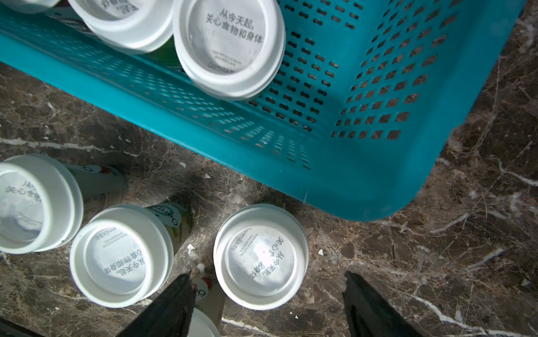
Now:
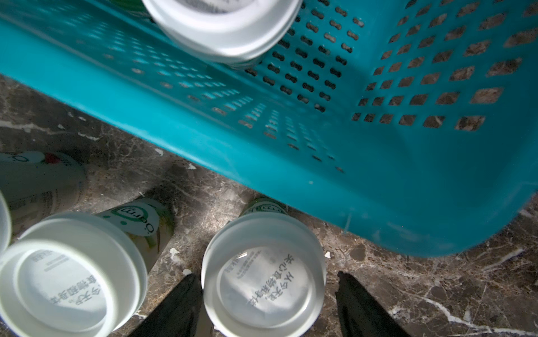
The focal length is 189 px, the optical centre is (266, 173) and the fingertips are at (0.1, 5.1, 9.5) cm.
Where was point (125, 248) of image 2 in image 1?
[160, 229]
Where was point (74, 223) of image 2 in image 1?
[125, 210]
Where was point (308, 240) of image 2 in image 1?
[293, 224]
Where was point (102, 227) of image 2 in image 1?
[144, 213]
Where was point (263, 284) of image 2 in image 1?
[260, 261]
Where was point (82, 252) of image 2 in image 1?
[132, 228]
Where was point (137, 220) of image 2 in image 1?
[166, 215]
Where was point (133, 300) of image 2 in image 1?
[163, 270]
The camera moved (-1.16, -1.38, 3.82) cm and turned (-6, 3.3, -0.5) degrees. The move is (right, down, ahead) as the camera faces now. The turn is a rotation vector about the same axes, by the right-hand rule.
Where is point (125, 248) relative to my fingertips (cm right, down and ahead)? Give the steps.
In image 1: (160, 229)
Lens distortion: small
With the camera's turn undone = (160, 229) rotated by (6, -3.3, 0.5) degrees = (148, 209)
Shift in y = 209 - 248 = -39 px
Pixels from centre = 209 - 173 = 36 px
Depth = (focal length * move down - pixels from centre * move ahead) / shift = (189 * (-1.38) - 36 * 3.82) / (-39) = (-260.82 - 137.52) / (-39) = -398.34 / (-39) = 10.2 cm
Right of the camera ≈ -7.6 cm
Down from the camera ≈ 3.8 cm
Offset = (right, down, depth) - fingertips = (-7.6, 3.8, 10.2) - (0.1, 5.1, 9.5) = (-7.7, -1.3, 0.7) cm
Between the fingers? no
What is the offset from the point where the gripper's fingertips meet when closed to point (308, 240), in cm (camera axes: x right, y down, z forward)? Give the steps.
In image 1: (293, 224)
Lens distortion: small
With the camera's turn undone = (293, 224) rotated by (6, -3.3, 0.5) degrees = (281, 203)
Shift in y = 203 - 240 = -37 px
Pixels from centre = 203 - 173 = 30 px
Depth = (focal length * move down - pixels from centre * move ahead) / shift = (189 * (-1.38) - 30 * 3.82) / (-37) = (-260.82 - 114.6) / (-37) = -375.42 / (-37) = 10.1 cm
Right of the camera ≈ 2.3 cm
Down from the camera ≈ 3.4 cm
Offset = (right, down, depth) - fingertips = (2.3, 3.4, 10.1) - (0.1, 5.1, 9.5) = (2.2, -1.7, 0.6) cm
Between the fingers? maybe
